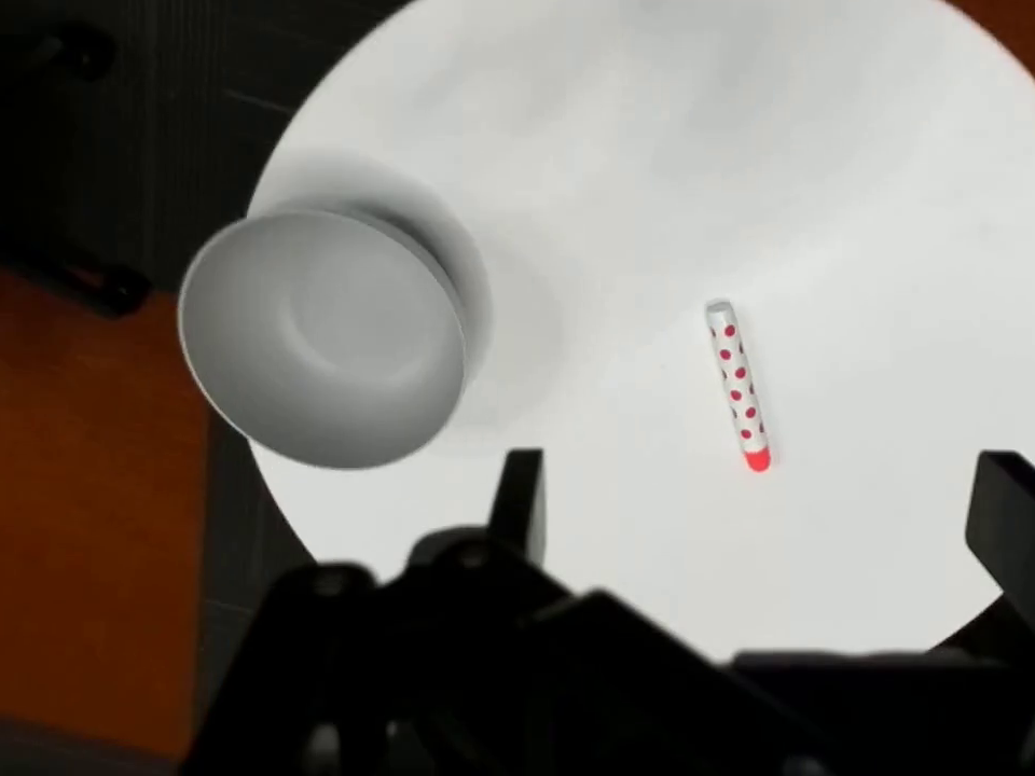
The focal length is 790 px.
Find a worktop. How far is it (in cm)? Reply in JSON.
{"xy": [902, 248], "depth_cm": 49.3}
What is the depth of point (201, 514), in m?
1.498
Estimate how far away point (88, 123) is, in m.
1.193
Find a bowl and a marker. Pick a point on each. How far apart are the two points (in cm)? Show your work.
Bowl: at (327, 335), depth ≈ 53.8 cm
Marker: at (736, 385), depth ≈ 53.3 cm
Difference in the image plane ≈ 28.0 cm
Depth difference = 53.8 - 53.3 = 0.5 cm
Straight-line distance = sqrt(difference in the image plane^2 + depth difference^2) = sqrt(28.0^2 + 0.5^2) = 28.0 cm
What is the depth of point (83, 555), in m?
1.566
